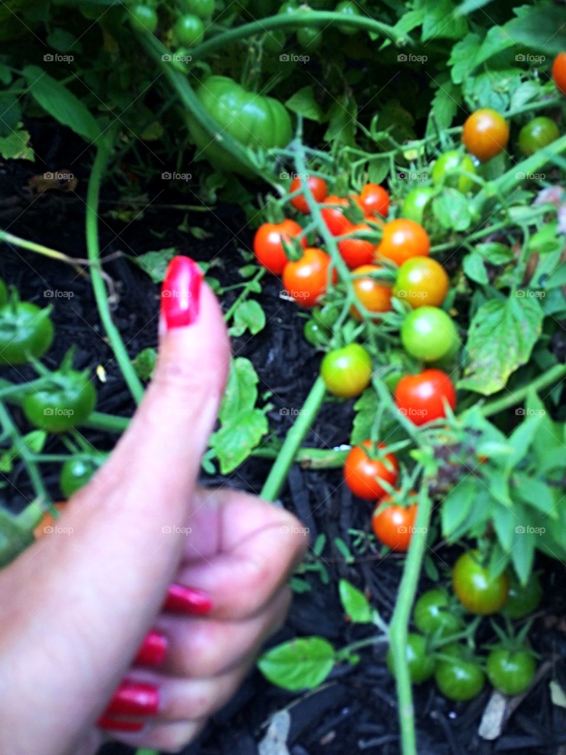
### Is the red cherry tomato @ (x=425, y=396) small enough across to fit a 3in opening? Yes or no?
yes

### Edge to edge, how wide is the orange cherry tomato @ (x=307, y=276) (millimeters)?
29mm

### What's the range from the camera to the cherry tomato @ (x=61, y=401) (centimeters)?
39.5cm

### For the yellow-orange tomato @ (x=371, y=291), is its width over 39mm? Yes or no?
no

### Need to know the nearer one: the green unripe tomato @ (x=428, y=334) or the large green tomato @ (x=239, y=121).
the green unripe tomato

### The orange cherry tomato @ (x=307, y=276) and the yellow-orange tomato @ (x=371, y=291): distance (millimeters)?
34mm

